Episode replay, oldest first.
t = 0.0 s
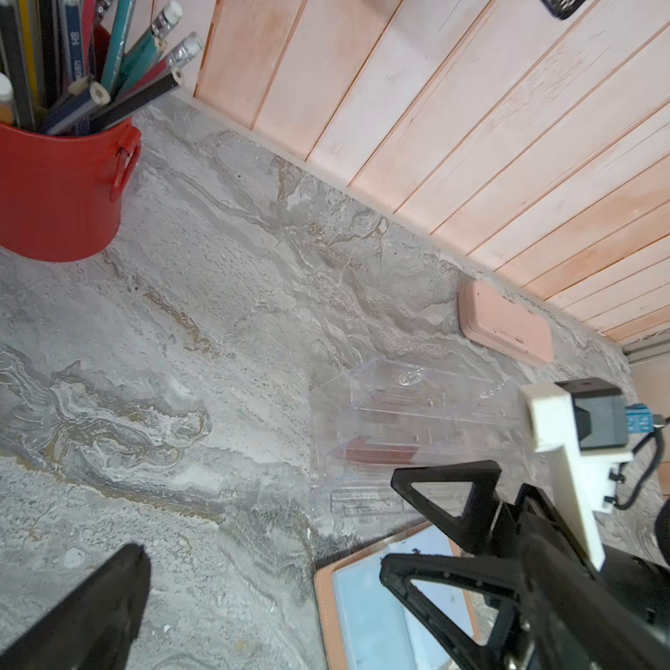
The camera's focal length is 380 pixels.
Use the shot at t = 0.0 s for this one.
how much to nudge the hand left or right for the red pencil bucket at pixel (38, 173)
left 6.0 inches
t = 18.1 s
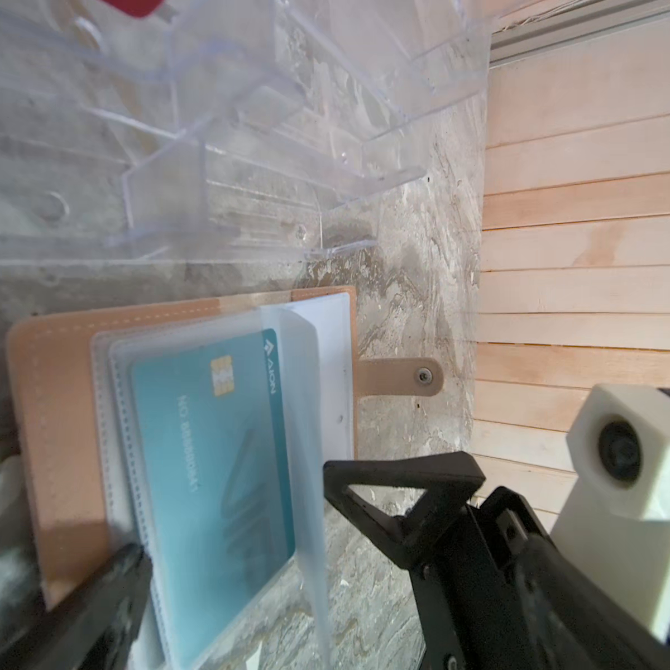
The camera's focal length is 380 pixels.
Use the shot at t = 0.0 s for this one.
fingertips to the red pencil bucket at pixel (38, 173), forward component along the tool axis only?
5.8 inches
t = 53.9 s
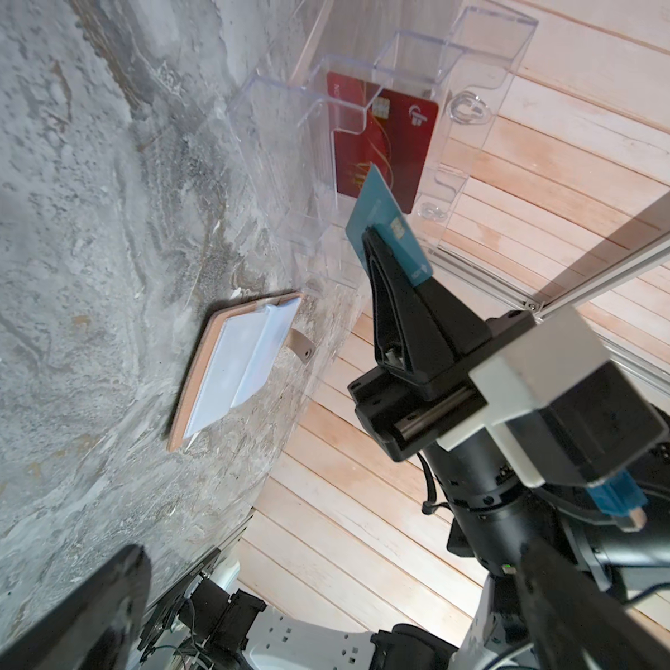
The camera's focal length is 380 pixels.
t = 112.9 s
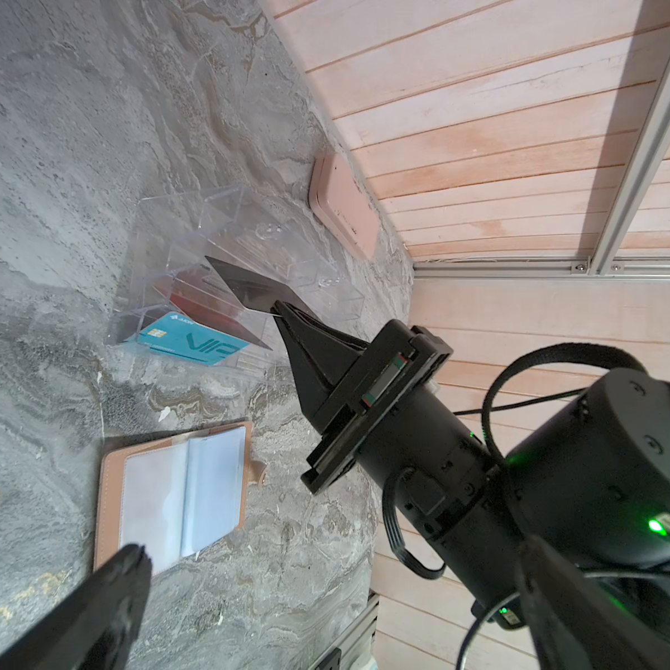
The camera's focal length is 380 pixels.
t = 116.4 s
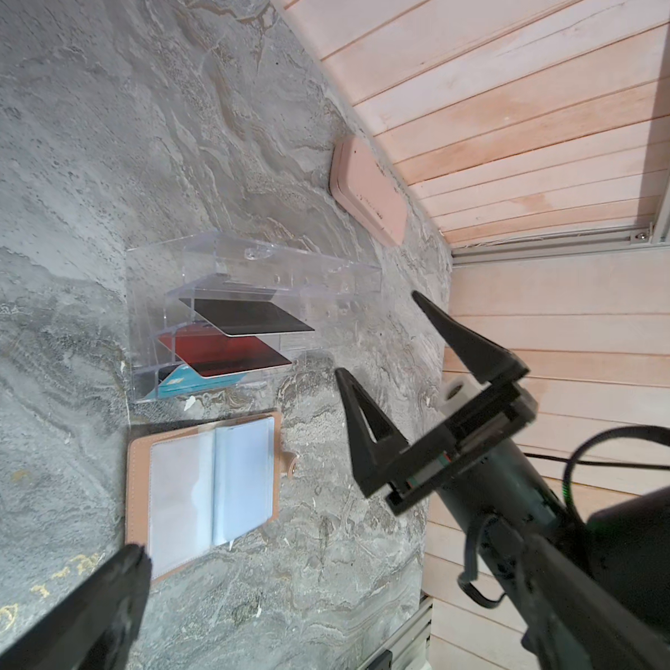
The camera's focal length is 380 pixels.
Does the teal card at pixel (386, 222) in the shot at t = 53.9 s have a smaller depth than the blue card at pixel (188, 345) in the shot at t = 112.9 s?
yes
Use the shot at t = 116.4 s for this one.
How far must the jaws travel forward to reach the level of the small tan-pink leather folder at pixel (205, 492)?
6.3 inches
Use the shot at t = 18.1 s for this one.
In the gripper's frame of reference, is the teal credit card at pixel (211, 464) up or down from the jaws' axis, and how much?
up 0.3 inches
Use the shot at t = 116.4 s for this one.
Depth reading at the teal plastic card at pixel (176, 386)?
11.3 inches
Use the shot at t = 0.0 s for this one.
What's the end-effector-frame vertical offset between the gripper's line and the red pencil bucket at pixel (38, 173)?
up 2.9 inches
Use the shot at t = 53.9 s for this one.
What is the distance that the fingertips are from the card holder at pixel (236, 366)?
8.1 inches
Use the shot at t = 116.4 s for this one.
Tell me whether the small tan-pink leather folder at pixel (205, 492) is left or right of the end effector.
left
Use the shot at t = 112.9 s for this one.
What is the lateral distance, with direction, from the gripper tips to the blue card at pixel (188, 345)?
left 4.2 inches
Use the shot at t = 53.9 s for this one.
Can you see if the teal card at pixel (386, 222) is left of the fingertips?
no
